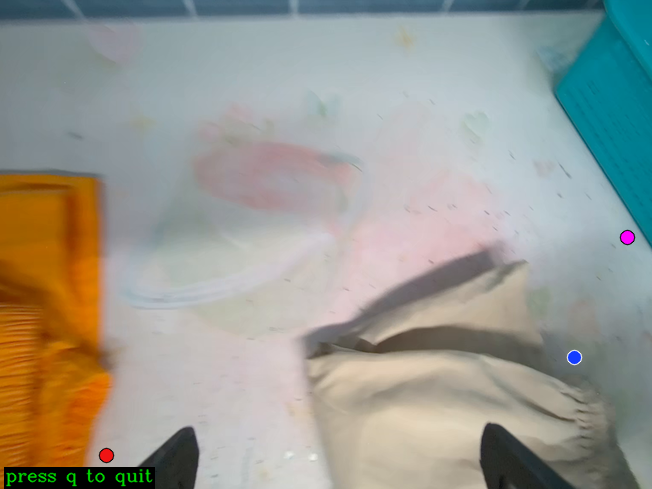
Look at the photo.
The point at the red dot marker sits 24.2 centimetres from the camera.
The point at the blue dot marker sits 31.7 centimetres from the camera.
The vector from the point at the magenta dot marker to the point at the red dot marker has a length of 62.5 centimetres.
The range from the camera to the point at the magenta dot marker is 36.4 centimetres.
